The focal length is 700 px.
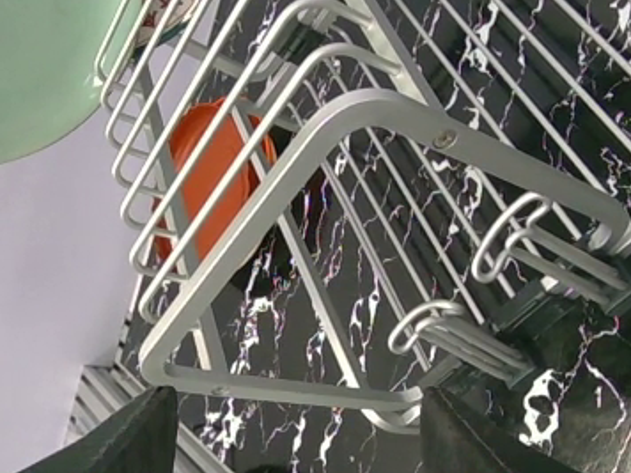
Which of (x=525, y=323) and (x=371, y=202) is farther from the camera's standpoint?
(x=371, y=202)

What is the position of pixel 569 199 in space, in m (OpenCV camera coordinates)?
(0.100, -0.014, 0.277)

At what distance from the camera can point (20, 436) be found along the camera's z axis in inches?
34.14

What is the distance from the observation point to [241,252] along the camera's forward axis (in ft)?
0.785

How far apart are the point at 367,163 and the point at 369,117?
1.141ft

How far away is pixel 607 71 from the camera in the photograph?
1.373 ft

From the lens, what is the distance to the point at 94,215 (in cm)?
86.0

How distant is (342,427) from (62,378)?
0.508 m

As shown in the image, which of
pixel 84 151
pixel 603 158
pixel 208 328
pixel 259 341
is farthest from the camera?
pixel 84 151

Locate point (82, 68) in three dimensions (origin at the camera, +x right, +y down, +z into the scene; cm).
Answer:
(-13.2, -9.4, 40.0)

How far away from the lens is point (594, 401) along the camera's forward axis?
37.7 centimetres

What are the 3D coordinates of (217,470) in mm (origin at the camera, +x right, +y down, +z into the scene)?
(-92, 219, 630)

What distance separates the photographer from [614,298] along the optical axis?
0.311 metres

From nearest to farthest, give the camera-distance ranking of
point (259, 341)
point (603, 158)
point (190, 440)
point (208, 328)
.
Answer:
point (208, 328) < point (603, 158) < point (259, 341) < point (190, 440)

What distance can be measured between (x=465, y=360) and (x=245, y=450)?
335mm

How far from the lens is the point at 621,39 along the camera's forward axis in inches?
16.37

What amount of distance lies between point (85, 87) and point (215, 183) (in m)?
0.272

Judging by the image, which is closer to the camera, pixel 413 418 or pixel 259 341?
pixel 413 418

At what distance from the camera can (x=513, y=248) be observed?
0.291 meters

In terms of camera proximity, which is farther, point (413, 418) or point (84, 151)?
point (84, 151)

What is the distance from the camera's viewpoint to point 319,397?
0.327 m

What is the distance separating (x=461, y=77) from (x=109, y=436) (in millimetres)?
443

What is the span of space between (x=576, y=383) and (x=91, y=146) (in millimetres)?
643
